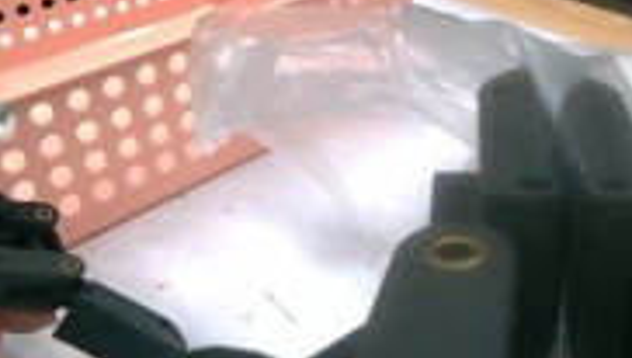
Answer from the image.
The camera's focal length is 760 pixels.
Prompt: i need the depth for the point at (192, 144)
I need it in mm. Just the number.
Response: 379

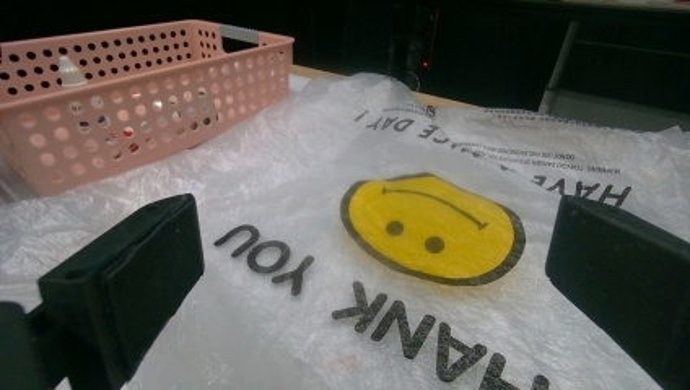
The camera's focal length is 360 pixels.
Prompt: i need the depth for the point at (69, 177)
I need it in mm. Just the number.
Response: 275

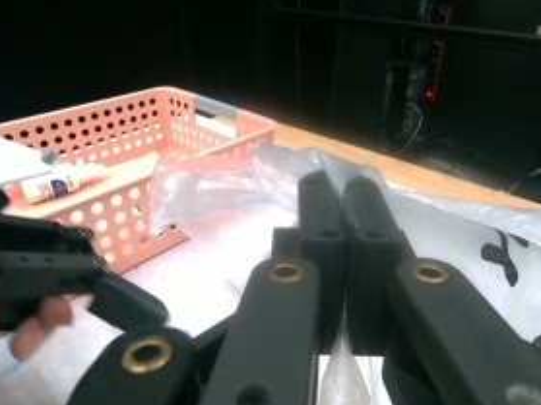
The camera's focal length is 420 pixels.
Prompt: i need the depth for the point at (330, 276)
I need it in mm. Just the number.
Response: 84

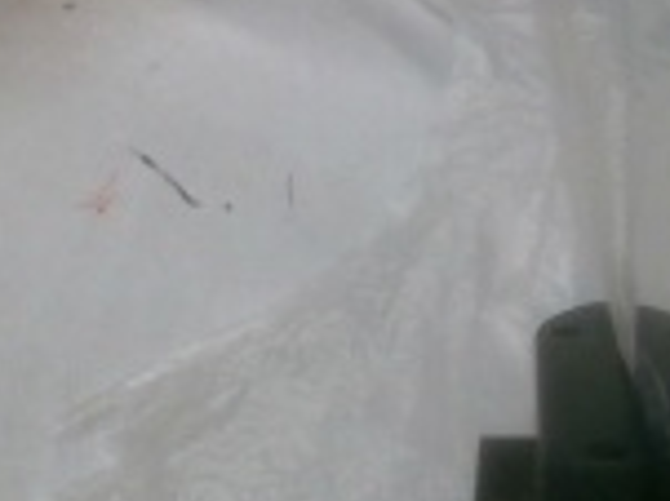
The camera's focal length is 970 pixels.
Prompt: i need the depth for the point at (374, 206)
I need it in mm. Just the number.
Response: 178

